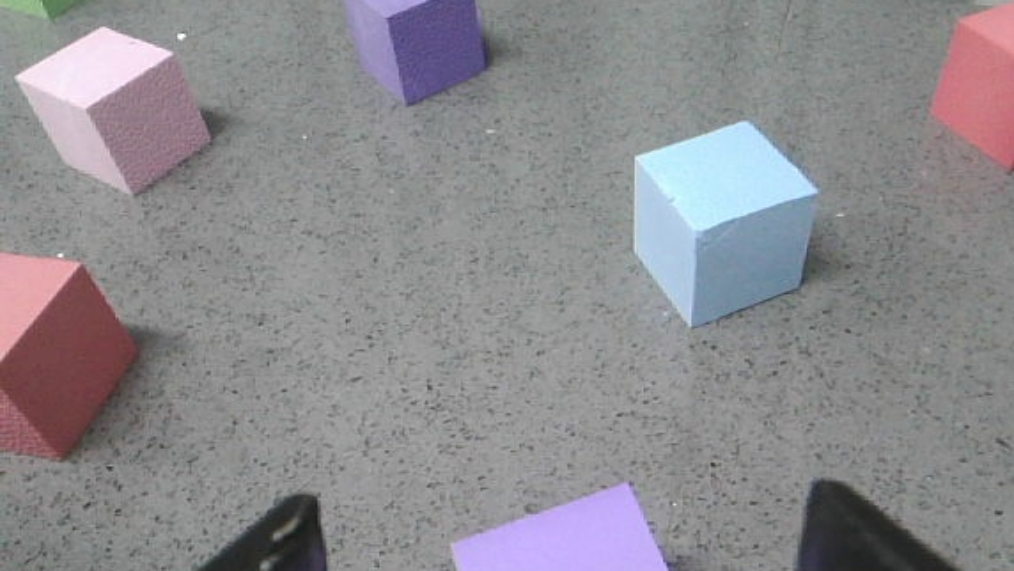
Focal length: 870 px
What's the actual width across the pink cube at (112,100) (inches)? 3 in wide.
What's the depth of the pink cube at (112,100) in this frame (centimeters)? Its depth is about 46 cm.
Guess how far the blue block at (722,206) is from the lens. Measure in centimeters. 37 cm from the camera.
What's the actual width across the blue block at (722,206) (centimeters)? Looks like 9 cm.
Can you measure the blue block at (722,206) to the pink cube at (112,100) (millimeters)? 323 mm or so.
